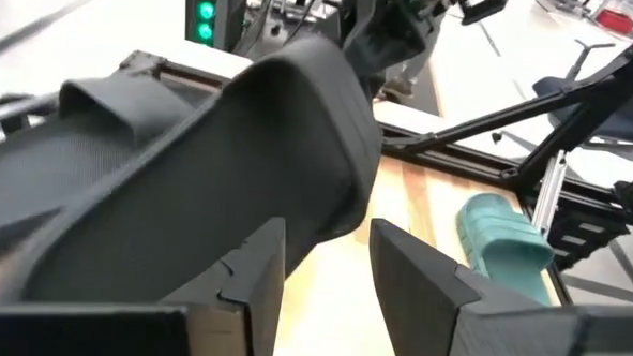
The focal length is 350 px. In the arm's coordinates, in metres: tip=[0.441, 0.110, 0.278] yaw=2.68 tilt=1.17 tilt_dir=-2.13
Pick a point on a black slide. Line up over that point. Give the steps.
Black slide: at (19, 177)
Spot straight below the gripper: below the picture
Offset right in the picture ≈ -0.175 m
Offset up in the picture ≈ 0.096 m
Picture right, in the arm's axes = (cos(yaw), sin(yaw)) = (cos(2.68), sin(2.68)) = (-0.895, 0.445)
Picture up, in the arm's axes = (-sin(yaw), cos(yaw)) = (-0.445, -0.895)
Move = offset right · picture right + offset up · picture up = -0.175 · (-0.895, 0.445) + 0.096 · (-0.445, -0.895) = (0.114, -0.164) m
Goal = tip + move = (0.441, 0.110) + (0.114, -0.164) = (0.555, -0.054) m
Distance to move = √(0.114² + (-0.164)²) = 0.200 m
Lined up before moving (within 0.02 m)? 0.200 ≥ 0.02, so no
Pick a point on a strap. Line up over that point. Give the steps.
Strap: at (141, 102)
Spot straight below the gripper: below the picture
Offset right in the picture ≈ -0.116 m
Offset up in the picture ≈ 0.159 m
Picture right, in the arm's axes = (cos(yaw), sin(yaw)) = (cos(2.68), sin(2.68)) = (-0.895, 0.445)
Picture up, in the arm's axes = (-sin(yaw), cos(yaw)) = (-0.445, -0.895)
Move = offset right · picture right + offset up · picture up = -0.116 · (-0.895, 0.445) + 0.159 · (-0.445, -0.895) = (0.033, -0.194) m
Goal = tip + move = (0.441, 0.110) + (0.033, -0.194) = (0.474, -0.084) m
Distance to move = √(0.033² + (-0.194)²) = 0.197 m
Lined up before moving (within 0.02 m)? 0.197 ≥ 0.02, so no
